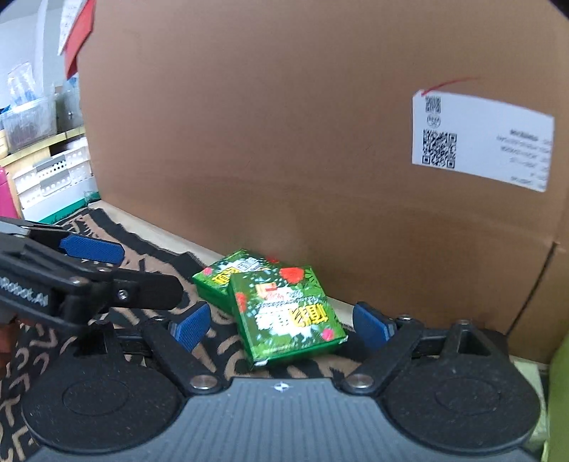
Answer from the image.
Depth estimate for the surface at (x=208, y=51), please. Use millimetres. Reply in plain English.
The surface at (x=208, y=51) lies at roughly 147 mm from the camera.
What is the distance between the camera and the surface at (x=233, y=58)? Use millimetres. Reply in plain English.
The surface at (x=233, y=58) has a depth from the camera of 140 mm.
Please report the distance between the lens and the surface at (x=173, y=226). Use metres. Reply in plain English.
Seen from the camera, the surface at (x=173, y=226) lies at a depth of 0.280 m.
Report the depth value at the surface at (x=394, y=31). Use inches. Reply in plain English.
The distance from the camera to the surface at (x=394, y=31) is 3.3 in.
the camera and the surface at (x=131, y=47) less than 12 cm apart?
nope
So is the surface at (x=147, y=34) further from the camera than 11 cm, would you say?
yep
